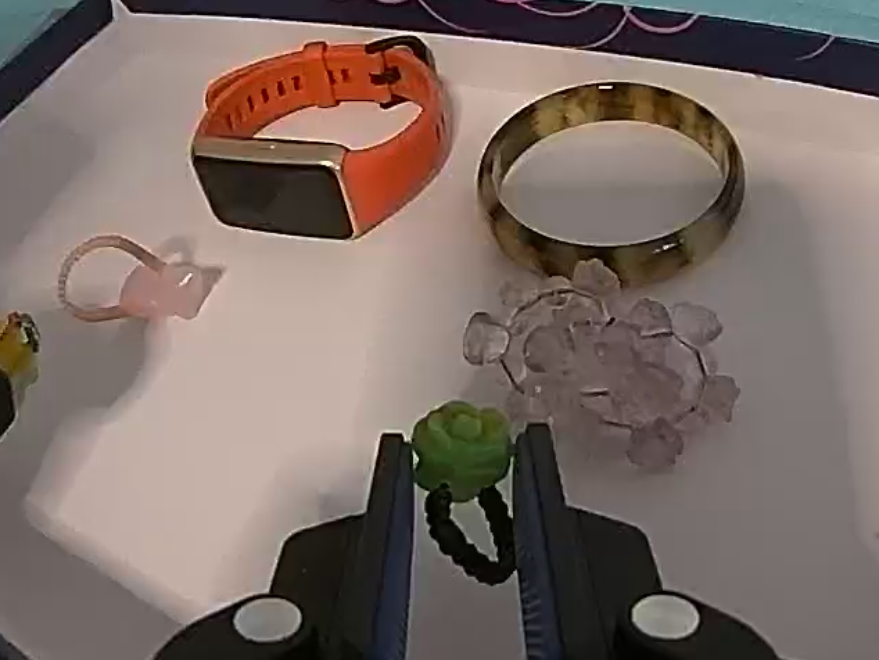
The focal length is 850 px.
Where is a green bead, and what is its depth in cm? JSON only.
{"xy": [463, 444], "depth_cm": 12.1}
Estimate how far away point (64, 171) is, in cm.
25.0
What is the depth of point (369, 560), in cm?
9.1
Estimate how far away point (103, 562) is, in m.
0.153
